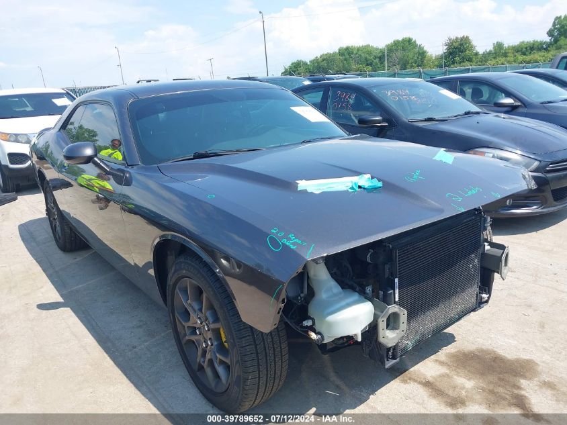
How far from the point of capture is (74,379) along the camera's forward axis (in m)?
2.72

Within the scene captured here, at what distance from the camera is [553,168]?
4.42 meters

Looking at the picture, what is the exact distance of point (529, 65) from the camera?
68.2 ft

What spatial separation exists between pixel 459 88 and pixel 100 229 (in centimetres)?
581

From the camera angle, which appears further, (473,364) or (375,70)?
(375,70)

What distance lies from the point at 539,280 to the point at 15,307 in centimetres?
424

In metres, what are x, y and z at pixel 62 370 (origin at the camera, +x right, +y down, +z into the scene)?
(-1.37, 0.99, 2.82)

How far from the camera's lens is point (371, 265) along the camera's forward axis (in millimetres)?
2142

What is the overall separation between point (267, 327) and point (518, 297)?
2.36 metres

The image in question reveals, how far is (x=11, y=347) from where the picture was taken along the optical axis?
3150 mm

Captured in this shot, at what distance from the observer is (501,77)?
685 cm

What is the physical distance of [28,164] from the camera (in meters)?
7.61

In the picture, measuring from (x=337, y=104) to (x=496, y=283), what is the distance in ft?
10.2

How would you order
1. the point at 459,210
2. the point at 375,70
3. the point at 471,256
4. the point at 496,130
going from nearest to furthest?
the point at 459,210 < the point at 471,256 < the point at 496,130 < the point at 375,70

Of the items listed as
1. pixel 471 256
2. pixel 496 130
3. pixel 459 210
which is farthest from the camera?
pixel 496 130

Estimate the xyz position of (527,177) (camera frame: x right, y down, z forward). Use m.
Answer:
(1.39, -0.20, 2.59)

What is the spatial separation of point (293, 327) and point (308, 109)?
208cm

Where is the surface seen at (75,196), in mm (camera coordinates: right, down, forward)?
(-1749, -136, 3818)

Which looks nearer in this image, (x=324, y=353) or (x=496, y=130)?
(x=324, y=353)

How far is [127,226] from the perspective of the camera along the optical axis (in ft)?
9.33

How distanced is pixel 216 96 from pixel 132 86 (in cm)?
72

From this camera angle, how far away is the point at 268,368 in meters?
2.07
